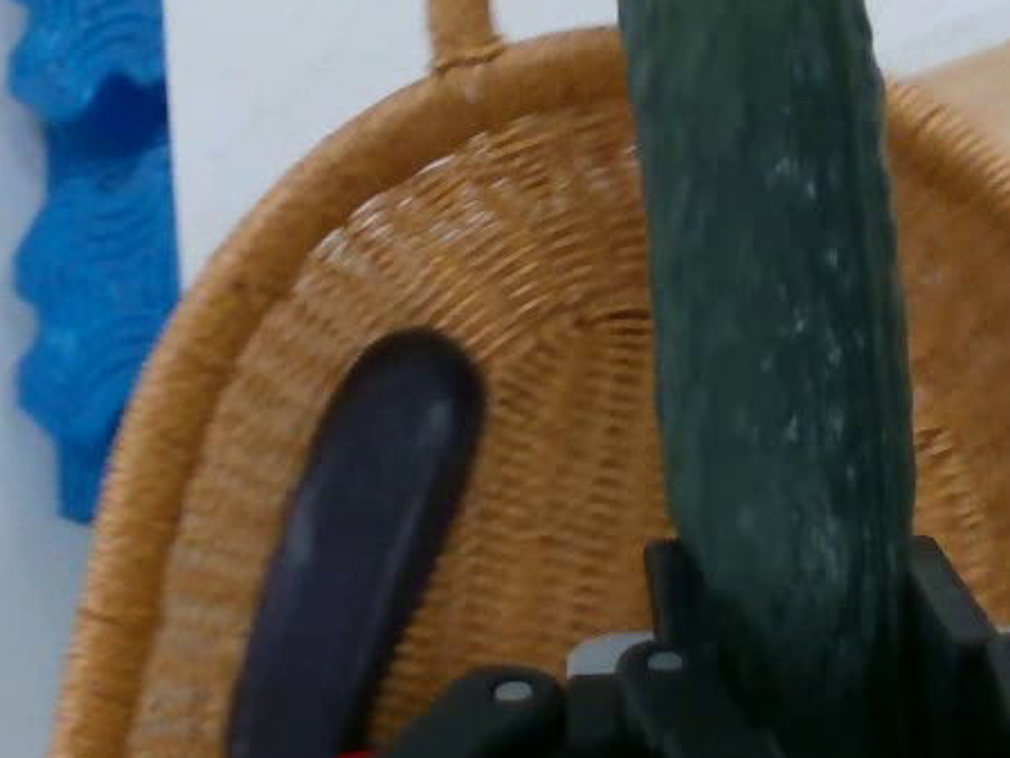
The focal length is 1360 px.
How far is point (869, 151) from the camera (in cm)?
16.4
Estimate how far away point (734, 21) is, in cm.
16.1
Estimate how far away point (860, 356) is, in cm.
16.3
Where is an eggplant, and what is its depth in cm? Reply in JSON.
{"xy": [338, 579], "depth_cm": 35.1}
